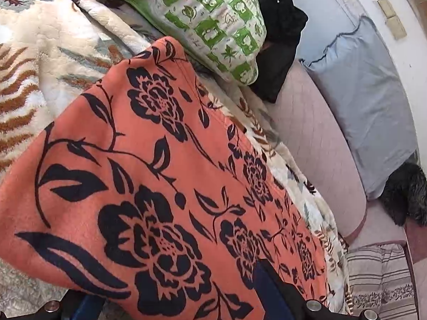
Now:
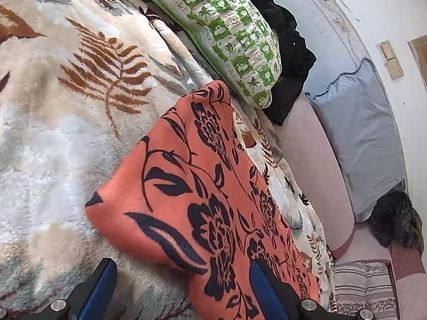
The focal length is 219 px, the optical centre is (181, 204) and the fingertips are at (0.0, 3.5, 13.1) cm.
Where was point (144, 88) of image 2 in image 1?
[27, 111]
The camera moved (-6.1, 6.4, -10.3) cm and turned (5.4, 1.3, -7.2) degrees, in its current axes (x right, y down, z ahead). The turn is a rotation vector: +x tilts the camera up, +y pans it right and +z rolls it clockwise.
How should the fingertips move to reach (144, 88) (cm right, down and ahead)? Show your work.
Same point in image 1: (27, 111)
Lens distortion: too large to triangulate
Estimated depth ≈ 22.3 cm
Right of the camera ≈ -4.2 cm
Down from the camera ≈ -13.3 cm
Offset = (right, down, depth) - fingertips = (-4.2, -13.3, 22.3) - (0.0, 3.5, 13.1) = (-4.2, -16.8, 9.2) cm
Would closing now pinch that exact spot? no
